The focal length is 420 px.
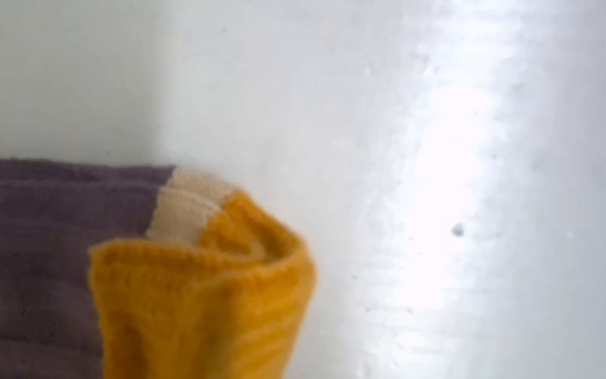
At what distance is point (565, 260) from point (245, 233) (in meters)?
0.06

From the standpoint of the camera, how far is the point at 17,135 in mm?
82

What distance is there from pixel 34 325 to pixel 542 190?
106 millimetres

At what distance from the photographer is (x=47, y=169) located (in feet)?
0.27

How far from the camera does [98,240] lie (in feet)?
0.26

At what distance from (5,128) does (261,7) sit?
0.06 m

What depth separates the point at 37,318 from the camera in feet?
0.27

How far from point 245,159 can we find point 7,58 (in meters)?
0.05

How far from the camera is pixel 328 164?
0.290 feet

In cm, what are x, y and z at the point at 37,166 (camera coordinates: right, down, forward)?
(-5.7, -0.5, 8.1)

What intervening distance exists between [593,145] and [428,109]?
0.03 metres

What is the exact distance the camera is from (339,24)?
8.7 centimetres

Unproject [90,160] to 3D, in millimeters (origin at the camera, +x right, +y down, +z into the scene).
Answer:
(-45, -6, 84)

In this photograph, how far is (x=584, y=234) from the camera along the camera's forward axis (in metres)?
0.09

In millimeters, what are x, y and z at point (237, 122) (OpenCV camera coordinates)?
(-14, -12, 86)

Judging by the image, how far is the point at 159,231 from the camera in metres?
0.08

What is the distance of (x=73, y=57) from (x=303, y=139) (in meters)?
0.05

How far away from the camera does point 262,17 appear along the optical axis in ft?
0.28
